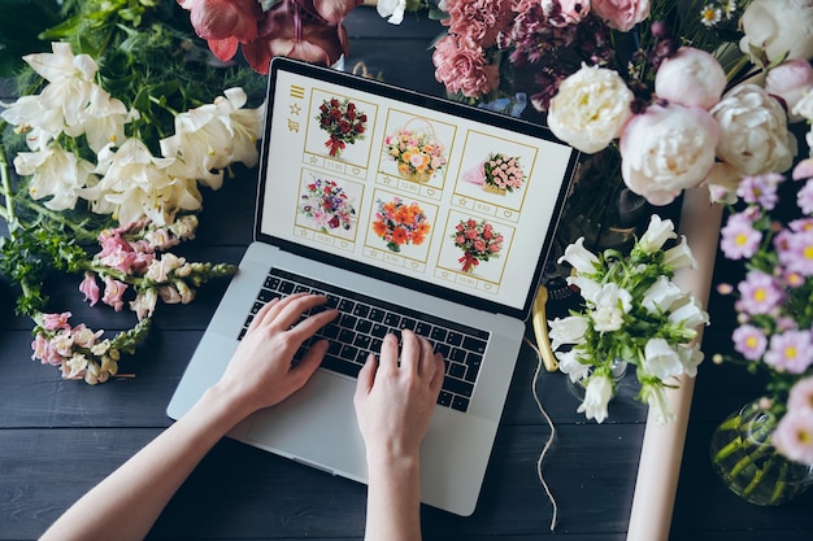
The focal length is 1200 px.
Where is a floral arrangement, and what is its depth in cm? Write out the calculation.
Position in the image: (630, 321)
Endpoints: (599, 422), (653, 214)
Apparent size = sqrt((653 - 599)^2 + (422 - 214)^2) = 215 px
Actual size ≈ 20.8 cm
Distance from the camera = focal length * actual size / apparent size = 1200 * 20.8 / 215 = 116.1 cm
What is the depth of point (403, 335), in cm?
134.4
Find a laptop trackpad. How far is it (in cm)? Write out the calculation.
Position in the image: (314, 427)
Endpoints: (253, 415), (361, 437)
Apparent size = sqrt((361 - 253)^2 + (437 - 415)^2) = 110 px
Actual size ≈ 12.1 cm
Distance from the camera = focal length * actual size / apparent size = 1200 * 12.1 / 110 = 132.0 cm
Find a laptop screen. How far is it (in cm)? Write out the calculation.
Position in the image: (409, 186)
Endpoints: (264, 136), (552, 235)
Apparent size = sqrt((552 - 264)^2 + (235 - 136)^2) = 305 px
Actual size ≈ 33.5 cm
Distance from the camera = focal length * actual size / apparent size = 1200 * 33.5 / 305 = 131.8 cm
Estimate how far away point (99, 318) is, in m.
1.41
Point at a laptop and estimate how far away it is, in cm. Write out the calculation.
Position in the image: (394, 261)
Endpoints: (366, 479), (409, 94)
Apparent size = sqrt((409 - 366)^2 + (479 - 94)^2) = 387 px
Actual size ≈ 43.2 cm
Distance from the camera = focal length * actual size / apparent size = 1200 * 43.2 / 387 = 134.0 cm
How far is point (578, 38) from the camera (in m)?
1.15
